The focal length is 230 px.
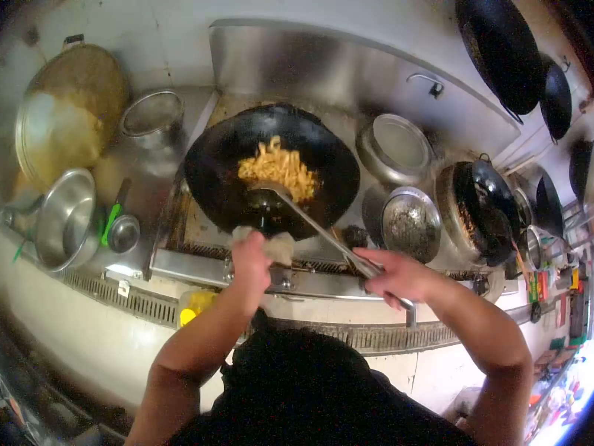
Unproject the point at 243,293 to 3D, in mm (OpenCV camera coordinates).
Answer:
(-87, 116, 356)

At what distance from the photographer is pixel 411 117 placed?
0.877 m

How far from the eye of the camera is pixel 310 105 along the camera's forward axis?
101.6cm

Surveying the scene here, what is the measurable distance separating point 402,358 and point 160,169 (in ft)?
5.928

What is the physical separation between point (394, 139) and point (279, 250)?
735 mm

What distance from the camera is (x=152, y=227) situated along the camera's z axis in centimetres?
66.1

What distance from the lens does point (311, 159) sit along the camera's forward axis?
0.719 meters

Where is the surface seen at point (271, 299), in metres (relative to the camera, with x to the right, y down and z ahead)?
(-0.156, 0.482, 1.372)

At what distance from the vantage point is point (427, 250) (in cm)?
76.4

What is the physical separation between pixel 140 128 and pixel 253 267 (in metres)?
0.770

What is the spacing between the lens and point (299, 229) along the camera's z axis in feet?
2.170

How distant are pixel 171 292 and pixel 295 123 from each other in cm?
120.9

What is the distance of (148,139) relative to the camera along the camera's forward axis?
2.327ft

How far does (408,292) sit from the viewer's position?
31.0 centimetres

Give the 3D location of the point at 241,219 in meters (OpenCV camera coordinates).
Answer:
(-0.176, -0.011, 0.705)

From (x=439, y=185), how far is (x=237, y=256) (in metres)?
0.946

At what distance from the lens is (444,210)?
862 millimetres
